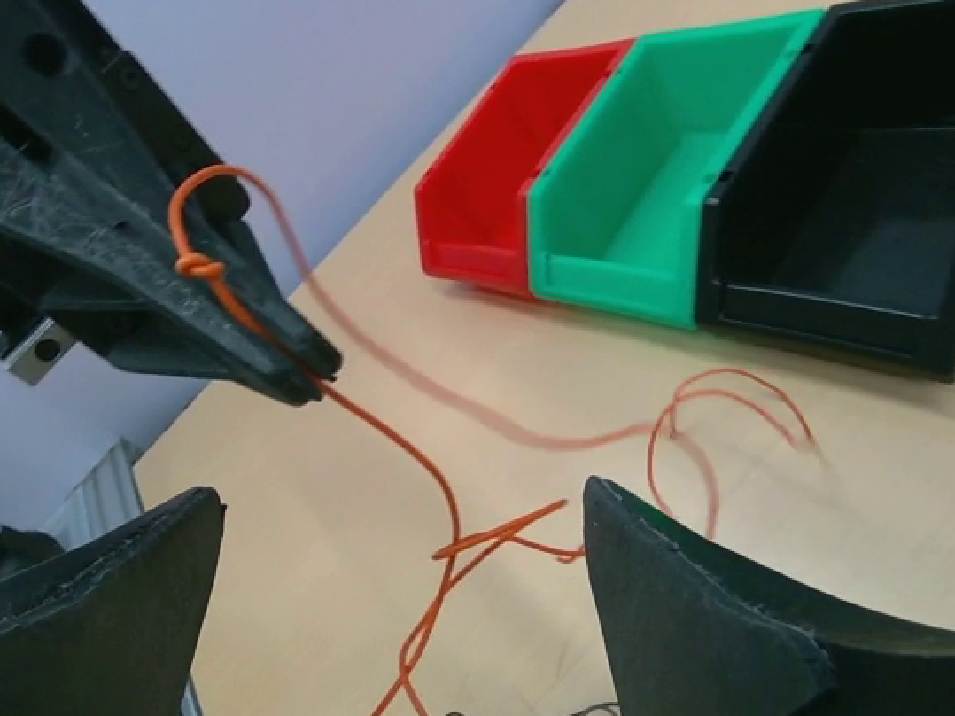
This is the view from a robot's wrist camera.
fingertips → the black plastic bin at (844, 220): 13.6 in.
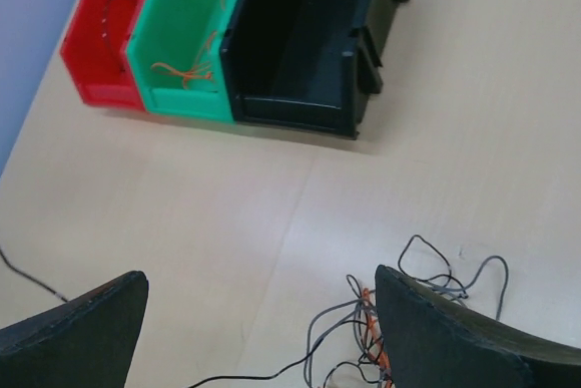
fingertips → the black plastic bin at (304, 43): 12.1 in.
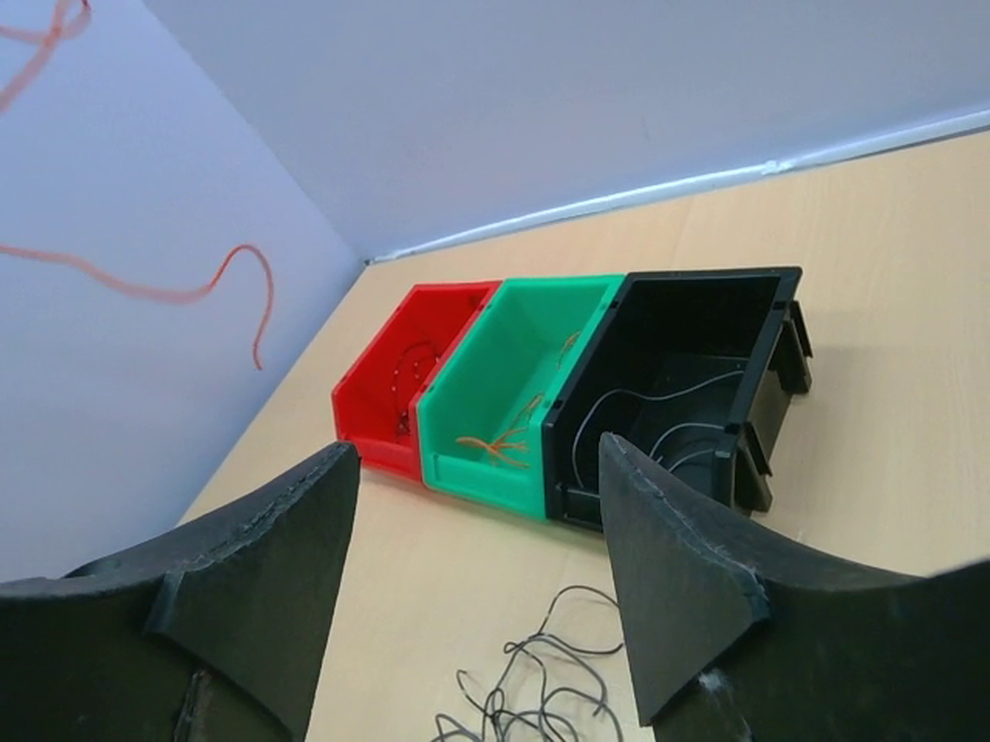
fingertips → the black plastic bin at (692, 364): 13.3 in.
